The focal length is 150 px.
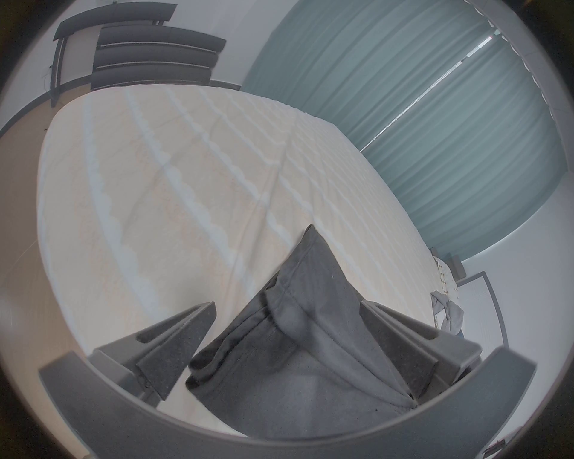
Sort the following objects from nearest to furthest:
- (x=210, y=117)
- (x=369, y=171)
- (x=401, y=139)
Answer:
(x=210, y=117)
(x=369, y=171)
(x=401, y=139)

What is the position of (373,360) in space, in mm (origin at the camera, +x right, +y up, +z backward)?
(121, -181, -155)

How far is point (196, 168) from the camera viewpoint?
16.1 cm

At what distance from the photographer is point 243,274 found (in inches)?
5.39

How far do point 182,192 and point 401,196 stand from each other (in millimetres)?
1661

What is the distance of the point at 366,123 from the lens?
1.124m

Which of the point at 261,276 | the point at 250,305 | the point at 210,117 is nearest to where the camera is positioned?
the point at 250,305

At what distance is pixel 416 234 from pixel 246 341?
1267mm

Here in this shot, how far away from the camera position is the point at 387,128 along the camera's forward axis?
105.5 centimetres

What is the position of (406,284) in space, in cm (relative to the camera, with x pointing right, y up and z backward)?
(34.5, -15.8, -36.0)

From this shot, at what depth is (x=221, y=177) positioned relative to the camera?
0.178 metres

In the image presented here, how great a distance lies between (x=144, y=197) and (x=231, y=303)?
0.125 m

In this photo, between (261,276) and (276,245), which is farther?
(276,245)

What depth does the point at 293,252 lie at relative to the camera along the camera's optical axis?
184 mm

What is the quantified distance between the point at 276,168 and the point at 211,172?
0.362ft

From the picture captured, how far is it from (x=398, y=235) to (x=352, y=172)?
30.8 cm

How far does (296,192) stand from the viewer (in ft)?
0.831

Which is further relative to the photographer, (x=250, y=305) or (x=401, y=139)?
(x=401, y=139)

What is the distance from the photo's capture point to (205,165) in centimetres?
17.2

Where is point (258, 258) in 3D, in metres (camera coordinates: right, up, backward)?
(-0.028, -0.030, -0.156)

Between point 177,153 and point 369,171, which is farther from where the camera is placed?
point 369,171

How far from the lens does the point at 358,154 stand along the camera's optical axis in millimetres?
945

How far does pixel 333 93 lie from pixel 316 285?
1701 millimetres
